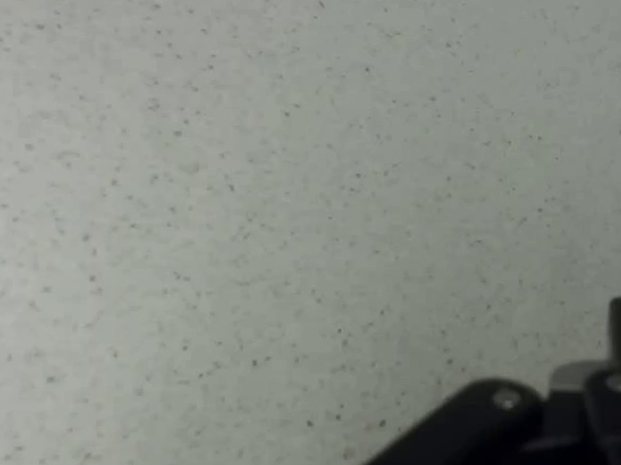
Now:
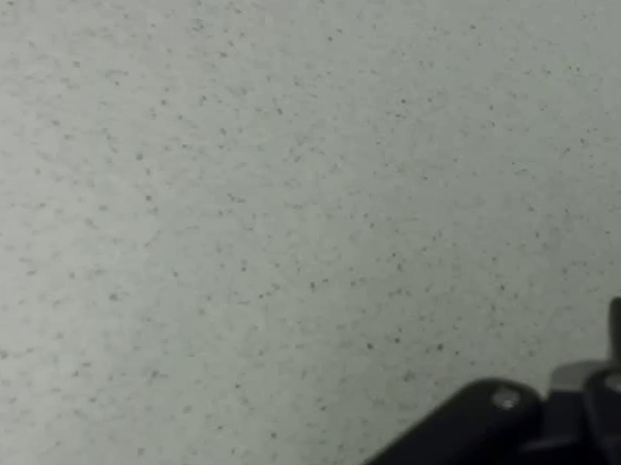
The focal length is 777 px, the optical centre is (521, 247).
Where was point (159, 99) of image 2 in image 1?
[145, 110]
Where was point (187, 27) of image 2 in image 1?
[173, 40]
